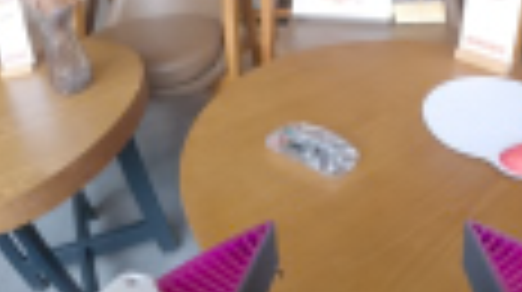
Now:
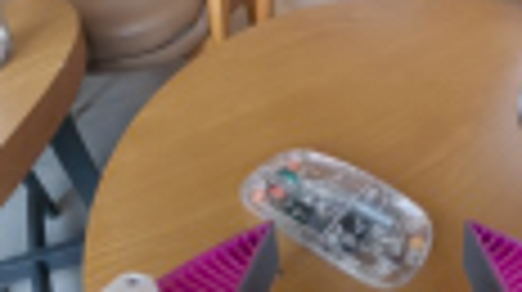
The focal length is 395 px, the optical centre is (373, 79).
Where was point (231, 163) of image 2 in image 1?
[259, 132]
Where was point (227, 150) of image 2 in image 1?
[256, 126]
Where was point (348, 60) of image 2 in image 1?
[324, 82]
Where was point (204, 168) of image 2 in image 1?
[245, 134]
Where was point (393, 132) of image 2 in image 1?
[346, 117]
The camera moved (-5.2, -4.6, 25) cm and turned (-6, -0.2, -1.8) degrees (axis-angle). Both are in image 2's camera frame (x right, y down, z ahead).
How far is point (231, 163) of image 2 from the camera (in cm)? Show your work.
In image 1: (259, 132)
Lens distortion: too large to triangulate
Depth ≈ 25.5 cm
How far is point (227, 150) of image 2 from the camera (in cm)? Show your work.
In image 1: (256, 126)
Lens distortion: too large to triangulate
Depth ≈ 26.4 cm
